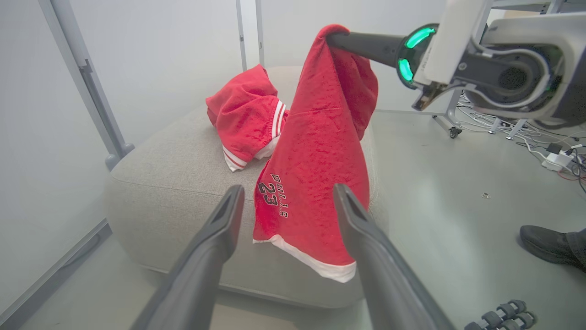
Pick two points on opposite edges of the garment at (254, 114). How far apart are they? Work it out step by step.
Real span ≈ 12.2 cm
Edges: (218, 132), (281, 101)
Span in pixels = sqrt((281 - 218)^2 + (132 - 101)^2) = 70 px
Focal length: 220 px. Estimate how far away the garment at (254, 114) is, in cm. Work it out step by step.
Depth = focal length * real span / span in pixels = 220 * 12.2 / 70 = 38.3 cm
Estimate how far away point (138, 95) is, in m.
0.76
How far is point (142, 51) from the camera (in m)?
0.74
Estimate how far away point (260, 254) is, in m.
0.38
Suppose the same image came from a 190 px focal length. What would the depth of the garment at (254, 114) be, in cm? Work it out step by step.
Depth = focal length * real span / span in pixels = 190 * 12.2 / 70 = 33.1 cm
